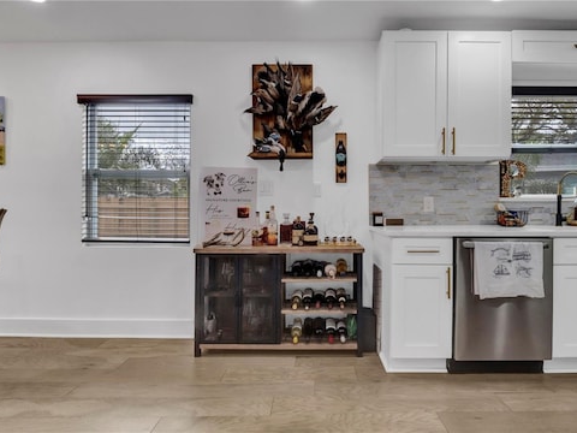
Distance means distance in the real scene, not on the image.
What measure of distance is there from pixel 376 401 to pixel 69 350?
7.09ft

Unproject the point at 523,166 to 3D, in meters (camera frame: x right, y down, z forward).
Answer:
(1.78, -0.38, 3.09)

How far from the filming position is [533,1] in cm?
249

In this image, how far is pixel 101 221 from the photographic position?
3467 millimetres

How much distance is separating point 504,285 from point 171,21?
2.76 metres

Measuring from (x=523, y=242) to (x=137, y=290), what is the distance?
2.76 meters

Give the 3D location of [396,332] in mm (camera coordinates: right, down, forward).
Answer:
(650, 699, 2520)

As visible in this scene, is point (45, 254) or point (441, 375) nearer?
point (441, 375)

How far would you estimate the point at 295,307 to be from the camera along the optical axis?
9.48ft

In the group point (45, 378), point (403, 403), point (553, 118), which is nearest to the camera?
point (403, 403)

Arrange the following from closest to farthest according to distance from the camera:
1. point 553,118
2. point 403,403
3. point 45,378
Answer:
point 403,403 < point 45,378 < point 553,118

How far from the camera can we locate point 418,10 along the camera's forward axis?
105 inches

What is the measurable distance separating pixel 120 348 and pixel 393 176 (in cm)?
232

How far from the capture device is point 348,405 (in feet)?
6.96

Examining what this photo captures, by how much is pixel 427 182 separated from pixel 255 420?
2.03 m

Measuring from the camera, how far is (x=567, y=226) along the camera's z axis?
2.89 metres

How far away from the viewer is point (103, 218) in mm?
3464

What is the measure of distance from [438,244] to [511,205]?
1.01 metres

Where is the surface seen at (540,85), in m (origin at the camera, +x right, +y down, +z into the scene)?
(1.88, -0.98, 3.05)

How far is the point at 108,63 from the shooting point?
3384 millimetres

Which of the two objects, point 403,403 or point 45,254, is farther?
point 45,254

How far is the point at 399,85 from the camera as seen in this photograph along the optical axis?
2.77 meters

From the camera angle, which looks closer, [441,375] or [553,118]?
[441,375]
